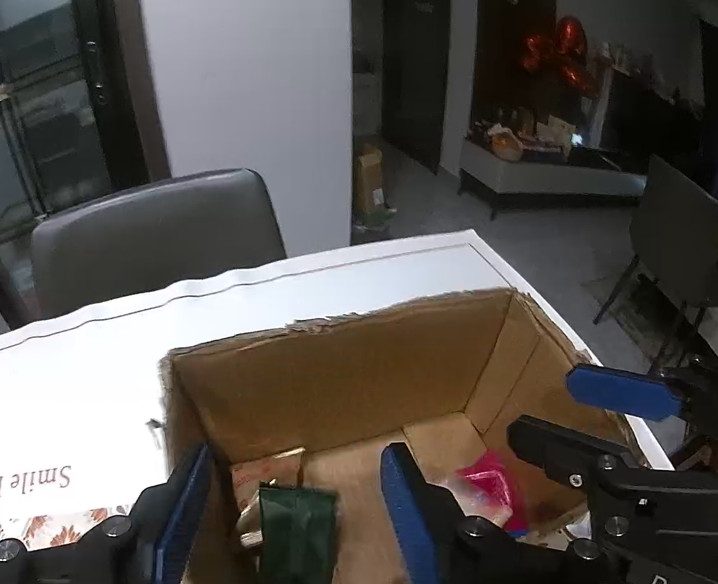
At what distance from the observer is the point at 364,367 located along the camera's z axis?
251 mm

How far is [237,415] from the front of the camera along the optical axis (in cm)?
23.9

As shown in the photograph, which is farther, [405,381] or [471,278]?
[471,278]

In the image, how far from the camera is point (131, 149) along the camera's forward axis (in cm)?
104.6

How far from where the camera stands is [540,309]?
0.24 metres

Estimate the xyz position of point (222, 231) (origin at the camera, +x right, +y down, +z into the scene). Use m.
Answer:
(-0.187, -0.089, 0.524)

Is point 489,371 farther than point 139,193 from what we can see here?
No

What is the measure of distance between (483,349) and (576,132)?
3.01 meters

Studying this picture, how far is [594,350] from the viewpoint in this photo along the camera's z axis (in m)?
1.48

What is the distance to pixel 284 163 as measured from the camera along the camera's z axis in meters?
1.23

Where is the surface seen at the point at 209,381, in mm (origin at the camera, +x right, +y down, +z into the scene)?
(-85, 50, 210)

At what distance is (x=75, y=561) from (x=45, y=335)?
0.49 m

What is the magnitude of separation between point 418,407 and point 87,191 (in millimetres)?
1310

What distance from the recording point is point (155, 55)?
0.85m

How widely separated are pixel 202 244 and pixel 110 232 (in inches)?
5.32

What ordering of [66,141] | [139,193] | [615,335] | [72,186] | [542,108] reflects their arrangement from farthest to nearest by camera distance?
1. [542,108]
2. [615,335]
3. [72,186]
4. [66,141]
5. [139,193]

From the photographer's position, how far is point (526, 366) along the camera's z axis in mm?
261
